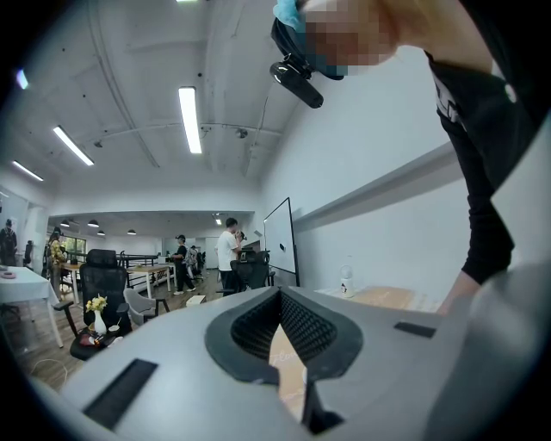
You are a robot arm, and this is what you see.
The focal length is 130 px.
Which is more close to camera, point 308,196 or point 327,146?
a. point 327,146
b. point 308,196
a
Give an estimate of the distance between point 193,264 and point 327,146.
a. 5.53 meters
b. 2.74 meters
a
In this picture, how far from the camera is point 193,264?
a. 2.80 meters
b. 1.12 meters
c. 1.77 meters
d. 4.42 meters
d
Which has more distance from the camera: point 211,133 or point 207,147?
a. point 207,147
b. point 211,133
a
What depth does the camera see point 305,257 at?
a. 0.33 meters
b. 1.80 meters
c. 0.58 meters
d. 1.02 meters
b
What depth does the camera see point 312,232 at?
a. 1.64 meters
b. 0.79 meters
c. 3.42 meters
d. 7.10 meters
a
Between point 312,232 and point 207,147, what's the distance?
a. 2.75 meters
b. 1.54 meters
a
